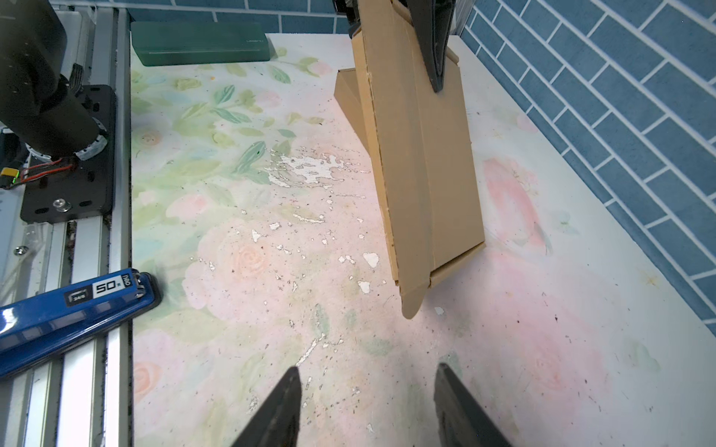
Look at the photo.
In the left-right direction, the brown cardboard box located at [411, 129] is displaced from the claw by 4.1 centimetres right.
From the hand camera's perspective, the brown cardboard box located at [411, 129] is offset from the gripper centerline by 6.6 centimetres up.
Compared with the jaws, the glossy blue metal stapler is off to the left.
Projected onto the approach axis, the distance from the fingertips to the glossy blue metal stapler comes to 10.1 centimetres.
